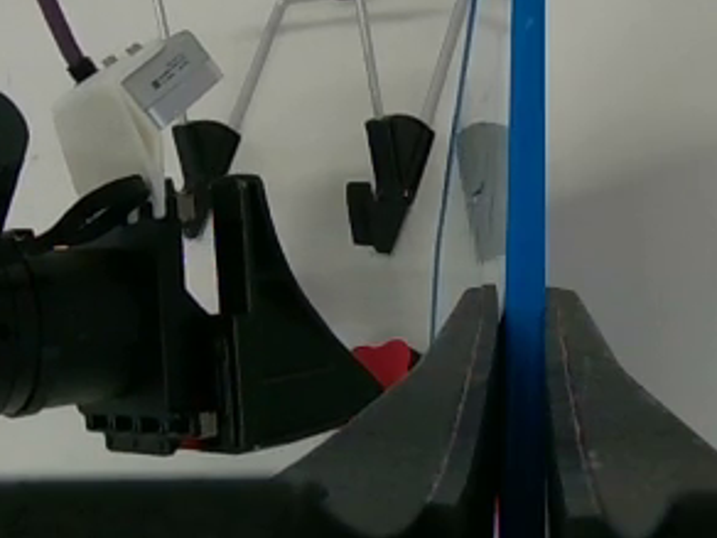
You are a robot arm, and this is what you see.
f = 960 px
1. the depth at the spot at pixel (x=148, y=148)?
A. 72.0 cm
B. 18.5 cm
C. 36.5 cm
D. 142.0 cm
C
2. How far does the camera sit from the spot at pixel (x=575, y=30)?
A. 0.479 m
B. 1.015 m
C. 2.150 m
A
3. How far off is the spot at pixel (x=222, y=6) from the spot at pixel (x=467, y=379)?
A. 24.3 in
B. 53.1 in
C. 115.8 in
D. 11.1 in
A
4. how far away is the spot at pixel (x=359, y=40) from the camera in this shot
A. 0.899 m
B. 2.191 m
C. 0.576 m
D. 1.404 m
C
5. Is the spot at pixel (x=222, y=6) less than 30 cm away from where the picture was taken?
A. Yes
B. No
B
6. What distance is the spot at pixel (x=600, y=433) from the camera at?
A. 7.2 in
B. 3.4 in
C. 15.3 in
B
